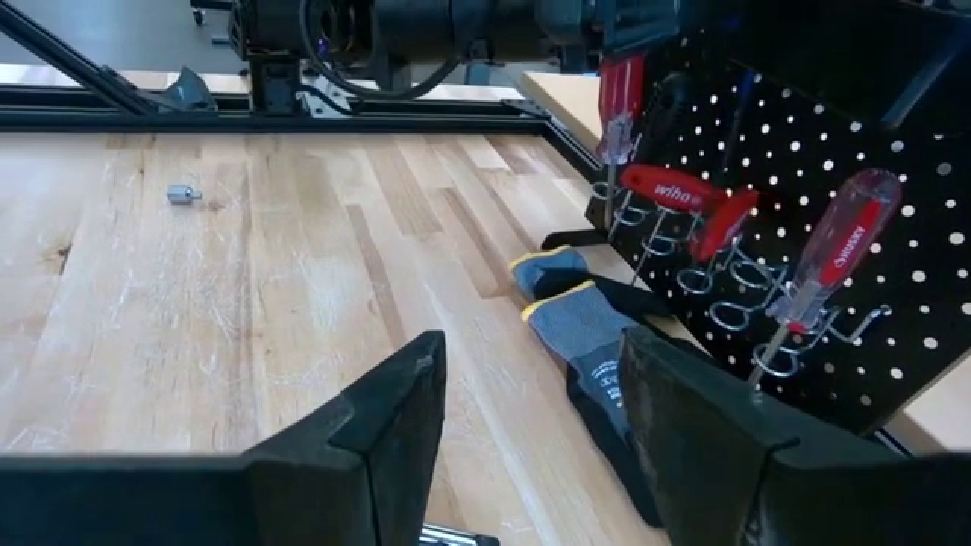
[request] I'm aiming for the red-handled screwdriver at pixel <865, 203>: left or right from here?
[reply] Right
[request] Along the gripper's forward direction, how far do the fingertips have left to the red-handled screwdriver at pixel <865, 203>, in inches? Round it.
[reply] Approximately 5 in
